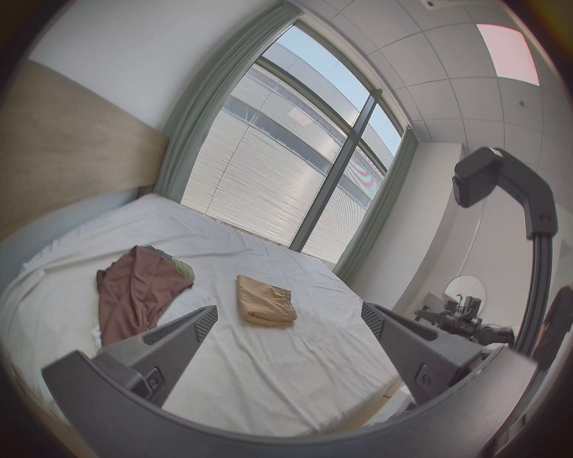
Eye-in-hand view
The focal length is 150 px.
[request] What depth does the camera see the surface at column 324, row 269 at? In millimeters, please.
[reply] 1678 mm
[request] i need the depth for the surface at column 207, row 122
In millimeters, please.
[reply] 1009 mm
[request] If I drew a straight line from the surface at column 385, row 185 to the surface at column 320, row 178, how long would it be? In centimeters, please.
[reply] 102.7 cm
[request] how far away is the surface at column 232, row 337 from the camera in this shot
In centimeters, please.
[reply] 40.3 cm
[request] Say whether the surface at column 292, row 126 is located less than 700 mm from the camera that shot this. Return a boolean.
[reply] false
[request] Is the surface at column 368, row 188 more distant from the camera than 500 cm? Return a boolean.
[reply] false
